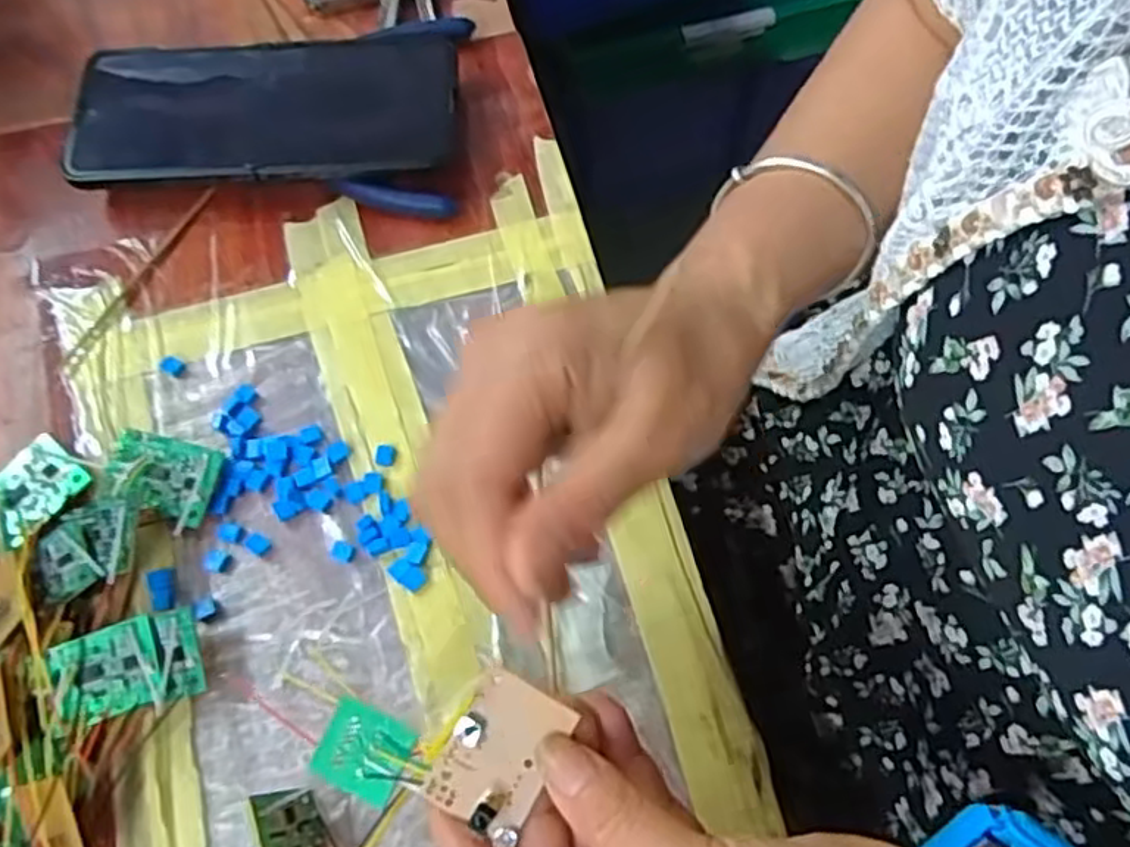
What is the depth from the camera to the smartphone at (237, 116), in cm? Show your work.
Edges: (69, 131), (460, 98)
Physical span across the line of sight ≈ 18.4 cm
Apparent span = √((460 - 69)² + (131 - 98)²) = 392 px
Focal length ≈ 870 px
Depth = focal length · physical span / apparent span = 870 · 18.4 / 392 = 40.8 cm
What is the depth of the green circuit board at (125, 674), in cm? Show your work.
Edges: (52, 689), (201, 647)
Physical span across the line of sight ≈ 5.5 cm
Apparent span = √((201 - 52)² + (689 - 647)²) = 155 px
Depth = focal length · physical span / apparent span = 870 · 5.5 / 155 = 30.9 cm
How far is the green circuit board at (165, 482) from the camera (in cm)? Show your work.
Edges: (110, 452), (216, 494)
Physical span across the line of sight ≈ 4.5 cm
Apparent span = √((216 - 110)² + (494 - 452)²) = 114 px
Depth = focal length · physical span / apparent span = 870 · 4.5 / 114 = 34.3 cm
